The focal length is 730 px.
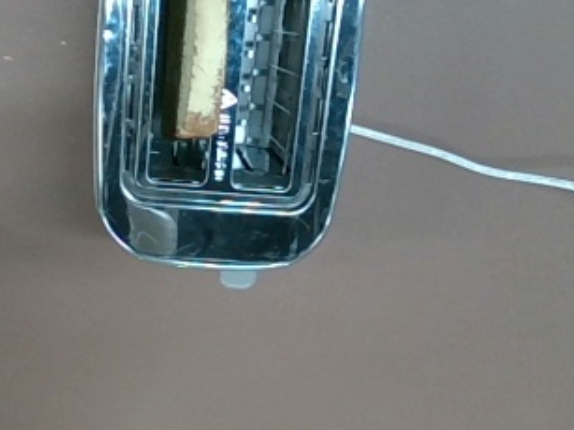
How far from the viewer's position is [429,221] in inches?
26.15

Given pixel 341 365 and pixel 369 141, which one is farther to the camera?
pixel 341 365

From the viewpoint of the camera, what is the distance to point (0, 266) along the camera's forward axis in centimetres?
60.7

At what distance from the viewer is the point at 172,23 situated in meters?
0.425

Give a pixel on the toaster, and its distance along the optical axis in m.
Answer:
(230, 53), 0.420 m

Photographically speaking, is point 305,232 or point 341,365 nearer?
point 305,232

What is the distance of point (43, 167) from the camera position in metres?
0.592

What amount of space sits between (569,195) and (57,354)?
1.575 feet

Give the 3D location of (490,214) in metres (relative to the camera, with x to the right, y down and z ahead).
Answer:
(0.178, -0.001, 0.673)

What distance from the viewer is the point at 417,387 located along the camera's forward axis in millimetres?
707

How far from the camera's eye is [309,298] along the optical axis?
664 millimetres

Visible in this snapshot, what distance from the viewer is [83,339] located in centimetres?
63.7

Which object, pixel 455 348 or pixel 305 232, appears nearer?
pixel 305 232

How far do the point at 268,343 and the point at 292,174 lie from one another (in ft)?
0.847

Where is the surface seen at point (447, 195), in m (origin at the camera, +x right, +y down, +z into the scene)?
(0.139, -0.017, 0.661)

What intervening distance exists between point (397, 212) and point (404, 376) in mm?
161

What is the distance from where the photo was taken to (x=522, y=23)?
0.633m

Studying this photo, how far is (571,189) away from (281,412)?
33.0cm
